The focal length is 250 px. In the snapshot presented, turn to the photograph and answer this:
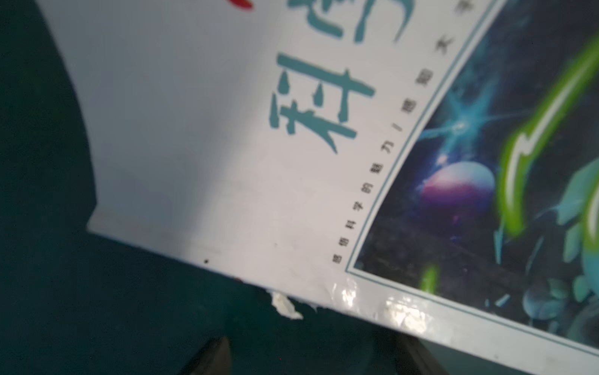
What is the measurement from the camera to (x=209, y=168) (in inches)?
3.28

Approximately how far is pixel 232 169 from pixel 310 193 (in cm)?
2.6

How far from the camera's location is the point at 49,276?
0.097m

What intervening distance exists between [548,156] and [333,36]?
66 mm

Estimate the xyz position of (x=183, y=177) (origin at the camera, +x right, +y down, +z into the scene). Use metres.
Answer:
(-0.038, -0.003, 0.086)

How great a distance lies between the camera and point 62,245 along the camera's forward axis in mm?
95

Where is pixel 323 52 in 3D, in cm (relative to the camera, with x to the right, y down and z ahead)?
(0.6, -3.3, 6.6)

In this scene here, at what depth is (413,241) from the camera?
82 mm

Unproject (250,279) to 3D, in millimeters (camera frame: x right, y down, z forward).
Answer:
(-17, 30, 91)

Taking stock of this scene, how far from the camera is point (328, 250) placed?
0.086 metres

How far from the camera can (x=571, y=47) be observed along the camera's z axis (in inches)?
2.25

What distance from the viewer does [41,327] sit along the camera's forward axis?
3.89 inches

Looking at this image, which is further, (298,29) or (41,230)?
(41,230)

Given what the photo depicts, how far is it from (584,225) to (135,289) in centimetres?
14.9

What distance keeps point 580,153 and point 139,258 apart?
140 mm

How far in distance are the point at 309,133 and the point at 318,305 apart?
0.185ft

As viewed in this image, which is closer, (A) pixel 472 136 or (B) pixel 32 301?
(A) pixel 472 136

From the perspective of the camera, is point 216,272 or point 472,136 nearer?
point 472,136

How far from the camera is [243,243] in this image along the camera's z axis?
0.089 m

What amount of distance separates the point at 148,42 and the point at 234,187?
0.150 ft

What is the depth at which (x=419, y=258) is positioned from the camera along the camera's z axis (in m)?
0.083
